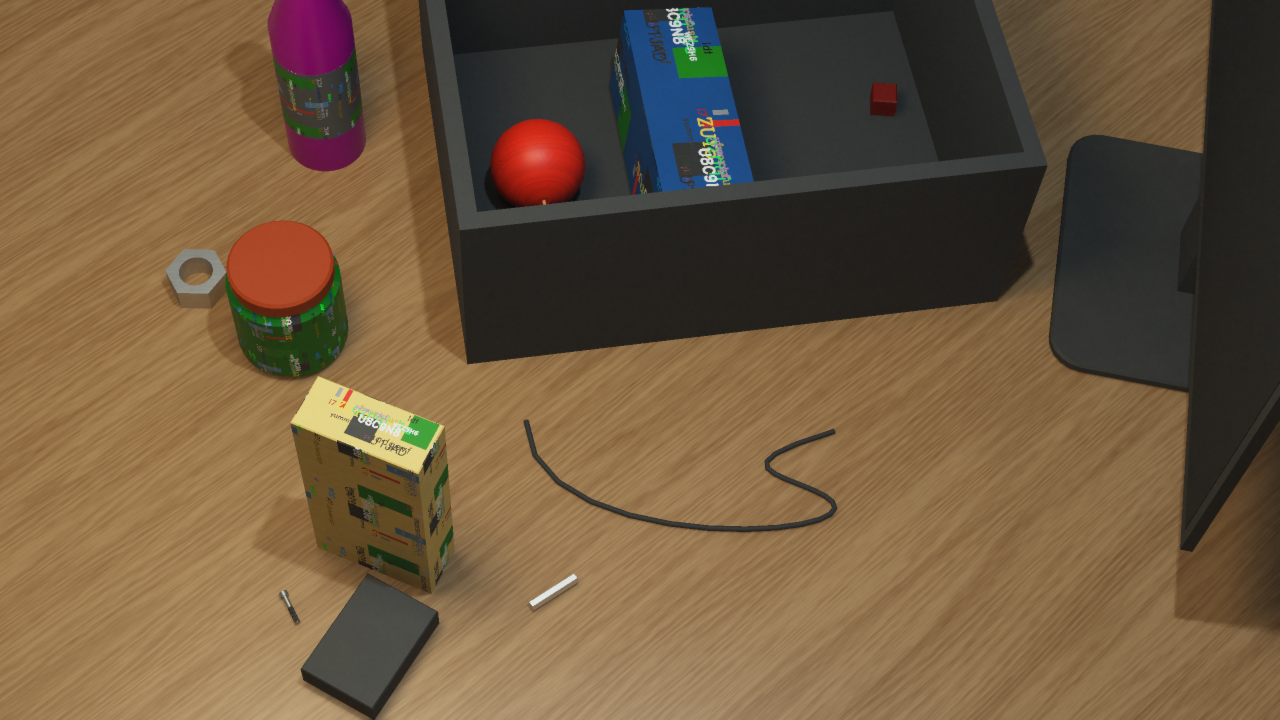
Question: Say how far the box seen at (375,483) is from pixel (506,294). In meters, please. A rough figure will do. Answer in a sentence.
Answer: It's about 0.2 m.

Question: Can you tell how far the box seen at (375,483) is from the camera in meters? A rough figure will do. Answer in a sentence.
Answer: It's 1.2 m away.

Question: Estimate the camera's range to pixel (1218,116). In meters, please. A rough figure will do. Answer in a sentence.
Answer: The camera is 1.4 m from pixel (1218,116).

Question: Can you tell how far pixel (445,46) is from the camera in meters? A rough figure will do. Answer in a sentence.
Answer: I'd say 1.4 m.

Question: What distance is pixel (1184,56) from the camera at in meters? A rough figure will do. Tell me briefly.
Answer: 1.6 m or so.

